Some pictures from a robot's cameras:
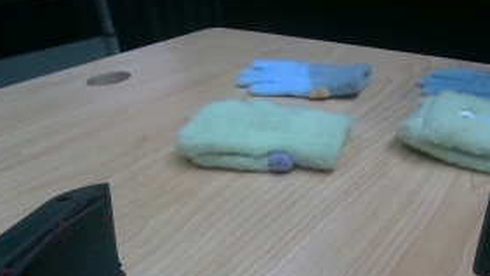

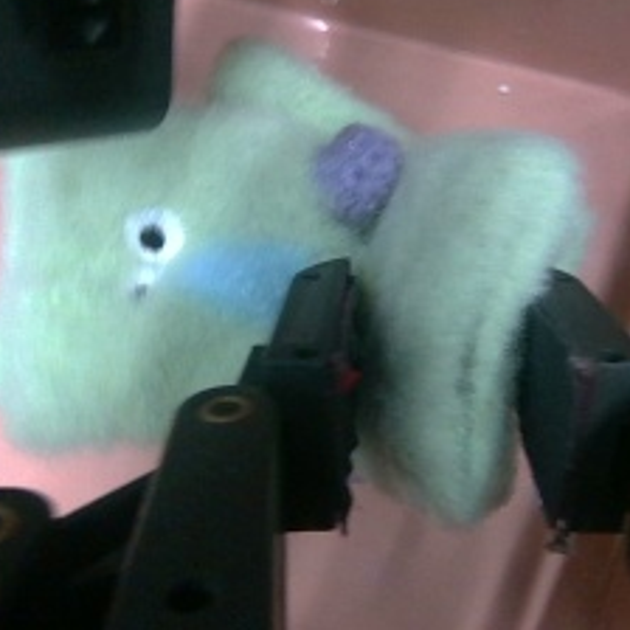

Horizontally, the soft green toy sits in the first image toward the right.
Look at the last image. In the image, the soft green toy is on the left.
